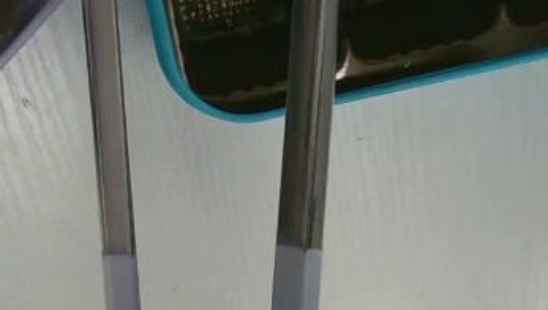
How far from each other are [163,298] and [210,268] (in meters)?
0.022

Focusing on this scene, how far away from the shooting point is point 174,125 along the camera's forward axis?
233 millimetres

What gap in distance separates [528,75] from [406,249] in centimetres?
7.7

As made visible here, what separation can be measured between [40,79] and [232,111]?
7.9 centimetres

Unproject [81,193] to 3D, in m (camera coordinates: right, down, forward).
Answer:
(-0.067, 0.014, 0.234)

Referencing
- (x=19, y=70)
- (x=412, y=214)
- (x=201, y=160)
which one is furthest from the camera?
(x=412, y=214)

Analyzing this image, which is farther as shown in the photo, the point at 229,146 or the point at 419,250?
the point at 419,250

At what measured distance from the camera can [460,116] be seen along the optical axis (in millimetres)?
255

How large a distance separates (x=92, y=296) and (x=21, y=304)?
26 millimetres

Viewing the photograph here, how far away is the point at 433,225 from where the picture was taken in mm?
270

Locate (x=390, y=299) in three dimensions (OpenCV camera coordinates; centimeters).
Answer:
(4.8, 5.9, 27.9)

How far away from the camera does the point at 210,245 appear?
0.252 meters

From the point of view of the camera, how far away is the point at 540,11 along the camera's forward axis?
7.53 inches

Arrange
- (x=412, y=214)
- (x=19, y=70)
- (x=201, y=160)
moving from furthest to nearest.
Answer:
(x=412, y=214) → (x=201, y=160) → (x=19, y=70)

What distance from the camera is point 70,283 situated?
24.5cm

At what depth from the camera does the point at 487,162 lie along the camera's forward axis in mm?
265

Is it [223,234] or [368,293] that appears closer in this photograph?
[223,234]

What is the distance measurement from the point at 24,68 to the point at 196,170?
66 millimetres

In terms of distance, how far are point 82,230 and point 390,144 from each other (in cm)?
11.5

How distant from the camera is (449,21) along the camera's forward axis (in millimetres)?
190

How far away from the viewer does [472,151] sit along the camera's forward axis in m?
0.261

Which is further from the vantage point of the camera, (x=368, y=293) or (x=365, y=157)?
(x=368, y=293)

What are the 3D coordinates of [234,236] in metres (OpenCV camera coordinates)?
(-0.015, 0.031, 0.253)
